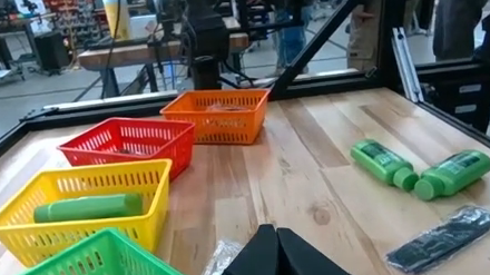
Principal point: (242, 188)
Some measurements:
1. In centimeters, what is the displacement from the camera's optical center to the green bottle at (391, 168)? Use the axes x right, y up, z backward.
[19.3, 2.6, -46.5]
